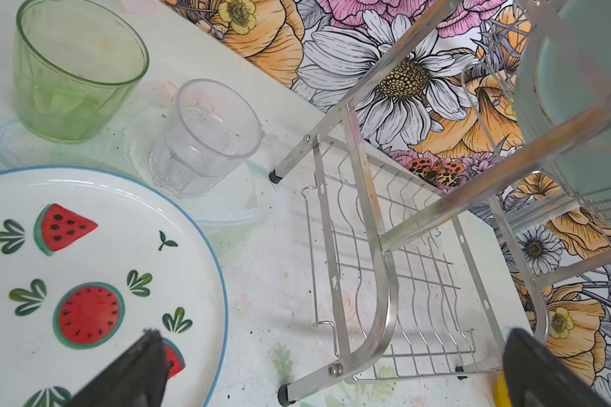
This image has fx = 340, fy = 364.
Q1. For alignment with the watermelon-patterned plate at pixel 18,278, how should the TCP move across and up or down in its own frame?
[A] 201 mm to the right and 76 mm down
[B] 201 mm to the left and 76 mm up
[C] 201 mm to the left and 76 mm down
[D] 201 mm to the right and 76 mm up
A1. [C] 201 mm to the left and 76 mm down

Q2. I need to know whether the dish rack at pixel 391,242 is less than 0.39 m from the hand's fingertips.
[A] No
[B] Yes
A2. [B] Yes

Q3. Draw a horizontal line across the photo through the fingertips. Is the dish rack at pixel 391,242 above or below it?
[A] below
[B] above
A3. [B] above

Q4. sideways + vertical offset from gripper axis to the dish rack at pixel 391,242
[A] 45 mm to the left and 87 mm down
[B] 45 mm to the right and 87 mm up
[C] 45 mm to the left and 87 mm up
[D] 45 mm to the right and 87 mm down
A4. [D] 45 mm to the right and 87 mm down

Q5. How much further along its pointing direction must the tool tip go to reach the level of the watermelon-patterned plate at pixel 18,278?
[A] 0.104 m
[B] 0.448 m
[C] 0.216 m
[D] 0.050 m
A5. [A] 0.104 m

